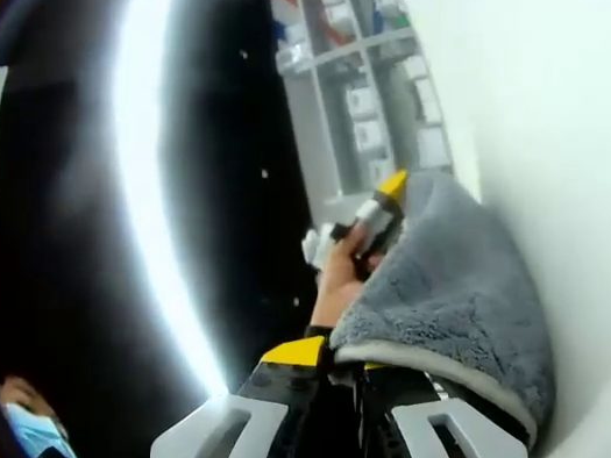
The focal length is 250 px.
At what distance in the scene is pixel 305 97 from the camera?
9.733 ft

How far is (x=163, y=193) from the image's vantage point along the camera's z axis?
6.011 feet

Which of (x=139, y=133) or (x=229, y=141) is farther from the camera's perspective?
(x=229, y=141)

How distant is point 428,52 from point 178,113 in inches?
85.65

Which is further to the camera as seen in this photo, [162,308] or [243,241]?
[243,241]

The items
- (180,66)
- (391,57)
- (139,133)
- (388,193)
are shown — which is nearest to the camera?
(388,193)

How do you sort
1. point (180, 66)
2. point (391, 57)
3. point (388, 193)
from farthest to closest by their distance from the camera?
point (391, 57) > point (180, 66) > point (388, 193)

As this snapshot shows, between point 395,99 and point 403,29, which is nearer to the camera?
point 403,29

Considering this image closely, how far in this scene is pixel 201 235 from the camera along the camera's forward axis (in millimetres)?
2097

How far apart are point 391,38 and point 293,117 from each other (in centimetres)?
173.4

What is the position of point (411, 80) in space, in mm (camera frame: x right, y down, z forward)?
(1020, -1505, 1995)

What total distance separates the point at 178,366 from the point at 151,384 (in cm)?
31.4

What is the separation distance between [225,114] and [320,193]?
5.123ft

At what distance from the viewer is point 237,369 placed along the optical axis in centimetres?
212.1

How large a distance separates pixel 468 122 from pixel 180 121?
7.829 feet

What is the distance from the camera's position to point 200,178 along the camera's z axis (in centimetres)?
214.1

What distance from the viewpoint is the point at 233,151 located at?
245.7 cm

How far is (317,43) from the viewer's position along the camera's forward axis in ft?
7.374

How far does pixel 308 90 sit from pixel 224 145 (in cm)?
142.1

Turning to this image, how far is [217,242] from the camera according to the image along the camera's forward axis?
222.0cm

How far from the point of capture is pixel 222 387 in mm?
1811

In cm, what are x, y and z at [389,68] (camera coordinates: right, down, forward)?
(91.4, -187.9, 230.3)

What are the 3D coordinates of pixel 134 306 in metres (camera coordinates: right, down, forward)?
(-1.262, 0.551, 1.420)
